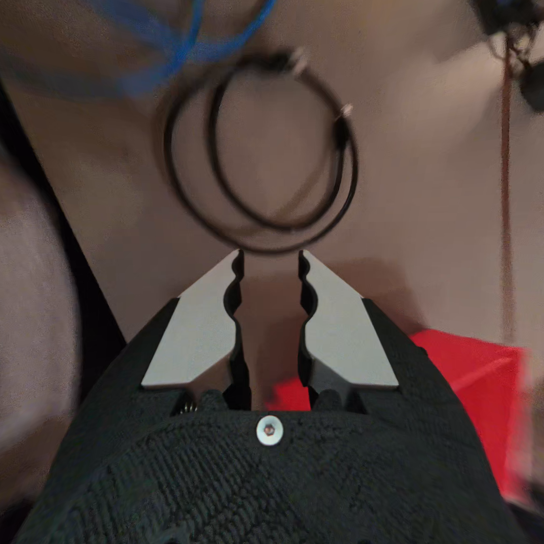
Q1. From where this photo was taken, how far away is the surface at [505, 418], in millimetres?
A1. About 291 millimetres.

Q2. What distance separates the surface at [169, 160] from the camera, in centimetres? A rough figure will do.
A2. About 19 centimetres.

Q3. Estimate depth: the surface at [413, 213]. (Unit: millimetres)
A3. About 313 millimetres.

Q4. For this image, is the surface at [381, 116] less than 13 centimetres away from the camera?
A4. No.

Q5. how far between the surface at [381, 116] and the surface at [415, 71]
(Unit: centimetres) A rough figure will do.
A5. About 8 centimetres.

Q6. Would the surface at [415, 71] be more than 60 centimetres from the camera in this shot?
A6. No.

